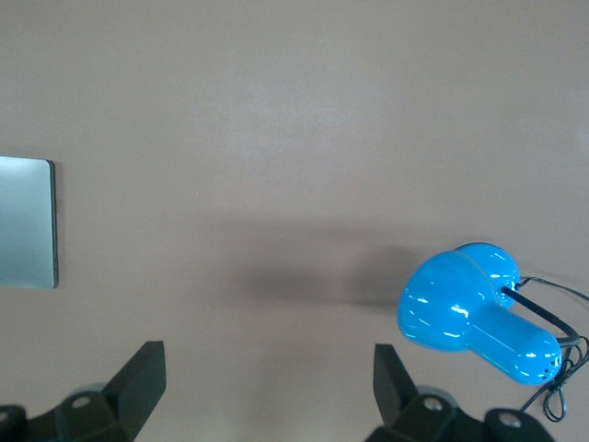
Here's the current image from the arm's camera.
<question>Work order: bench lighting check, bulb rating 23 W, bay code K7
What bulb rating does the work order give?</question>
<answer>The work order gives a bulb rating of 23 W.</answer>
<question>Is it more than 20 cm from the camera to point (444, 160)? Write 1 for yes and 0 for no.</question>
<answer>1</answer>
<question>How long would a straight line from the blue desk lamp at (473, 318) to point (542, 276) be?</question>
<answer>36.2 cm</answer>
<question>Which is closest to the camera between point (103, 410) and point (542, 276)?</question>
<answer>point (103, 410)</answer>
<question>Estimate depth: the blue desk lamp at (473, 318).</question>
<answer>33.8 cm</answer>
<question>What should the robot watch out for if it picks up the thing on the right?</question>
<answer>Avoid snagging its looped cord.</answer>
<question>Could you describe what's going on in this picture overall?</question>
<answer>A plain greyish-beige surface is seen from above, with a shiny blue object that looks like a desk lamp and its dark cord on the right. A flat silvery panel with rounded corners pokes in from the left edge. Two black gripper fingers reach in from the bottom.</answer>
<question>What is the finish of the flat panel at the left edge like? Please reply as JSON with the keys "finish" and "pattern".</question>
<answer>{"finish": "smooth, silvery", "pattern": "plain"}</answer>
